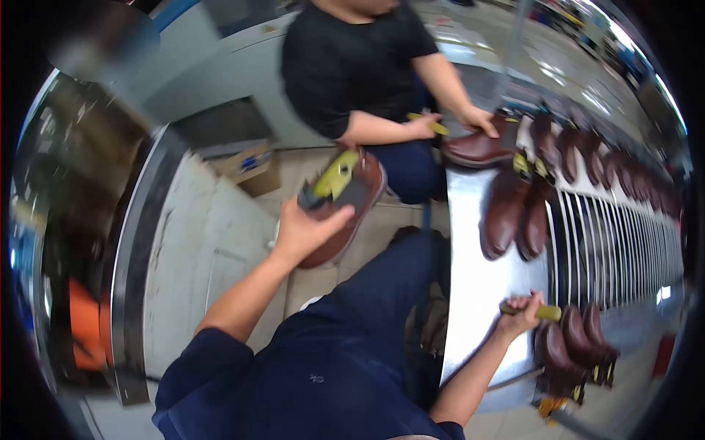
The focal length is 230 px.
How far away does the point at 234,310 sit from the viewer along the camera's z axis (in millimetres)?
303

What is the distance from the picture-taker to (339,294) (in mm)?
550

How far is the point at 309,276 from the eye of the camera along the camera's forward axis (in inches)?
49.26

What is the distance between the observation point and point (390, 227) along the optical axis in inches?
52.55

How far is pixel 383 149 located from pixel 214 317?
24.07 inches

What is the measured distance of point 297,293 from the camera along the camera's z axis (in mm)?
1239

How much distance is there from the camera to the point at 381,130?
56.7 centimetres

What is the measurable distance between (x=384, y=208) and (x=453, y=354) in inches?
37.37

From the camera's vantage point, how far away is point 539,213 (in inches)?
17.26

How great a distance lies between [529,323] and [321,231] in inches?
18.35

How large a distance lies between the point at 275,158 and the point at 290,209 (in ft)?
4.59

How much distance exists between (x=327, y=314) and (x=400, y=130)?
1.698 feet

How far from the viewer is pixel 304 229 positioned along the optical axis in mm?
318

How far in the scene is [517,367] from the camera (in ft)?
1.23

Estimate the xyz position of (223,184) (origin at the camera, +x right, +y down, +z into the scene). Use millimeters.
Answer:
(-472, -150, 697)

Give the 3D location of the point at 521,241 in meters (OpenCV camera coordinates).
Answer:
(0.419, 0.038, 0.455)

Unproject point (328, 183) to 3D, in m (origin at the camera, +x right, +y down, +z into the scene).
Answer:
(-0.037, -0.057, 0.297)

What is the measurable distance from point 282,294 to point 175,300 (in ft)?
2.19
